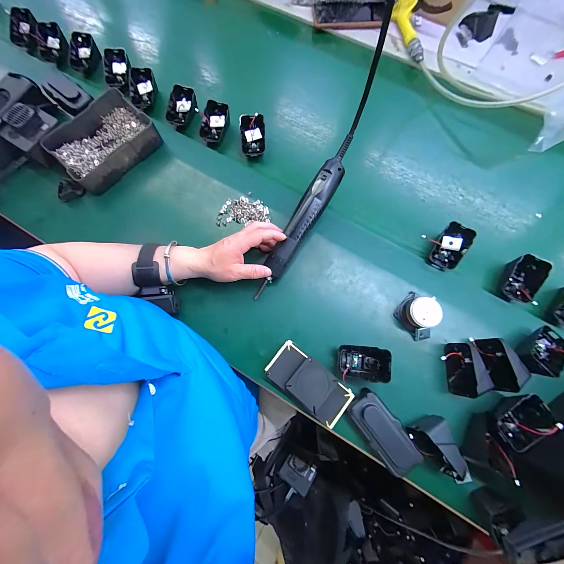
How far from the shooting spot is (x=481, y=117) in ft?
1.67

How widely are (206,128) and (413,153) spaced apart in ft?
1.38

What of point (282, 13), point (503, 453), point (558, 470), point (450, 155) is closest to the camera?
point (558, 470)

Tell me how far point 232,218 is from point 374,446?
1.307ft

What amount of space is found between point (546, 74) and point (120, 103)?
846 millimetres

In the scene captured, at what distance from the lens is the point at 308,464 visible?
56.6cm

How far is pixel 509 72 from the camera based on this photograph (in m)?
0.52

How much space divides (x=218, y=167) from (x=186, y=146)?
7.7cm

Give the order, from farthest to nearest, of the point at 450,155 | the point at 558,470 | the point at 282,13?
the point at 282,13, the point at 450,155, the point at 558,470

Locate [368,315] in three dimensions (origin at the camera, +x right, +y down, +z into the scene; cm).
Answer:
(13.6, 5.2, 39.7)

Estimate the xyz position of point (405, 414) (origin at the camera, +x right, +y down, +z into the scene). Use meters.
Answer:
(0.175, 0.186, 0.356)

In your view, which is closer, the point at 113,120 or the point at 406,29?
the point at 113,120

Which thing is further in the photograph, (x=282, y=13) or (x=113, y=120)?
(x=282, y=13)

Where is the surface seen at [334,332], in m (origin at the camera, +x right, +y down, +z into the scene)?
(0.081, 0.079, 0.394)

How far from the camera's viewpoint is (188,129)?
18.94 inches

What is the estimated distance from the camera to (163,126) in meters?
0.48

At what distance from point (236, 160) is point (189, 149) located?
0.299ft

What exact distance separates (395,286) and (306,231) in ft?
0.55

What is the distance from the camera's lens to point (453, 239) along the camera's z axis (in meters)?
0.41

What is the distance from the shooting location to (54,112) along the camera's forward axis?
45.3 centimetres

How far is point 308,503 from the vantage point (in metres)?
0.55

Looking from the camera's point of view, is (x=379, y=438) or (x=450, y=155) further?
(x=450, y=155)

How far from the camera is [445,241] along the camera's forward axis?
0.41 m
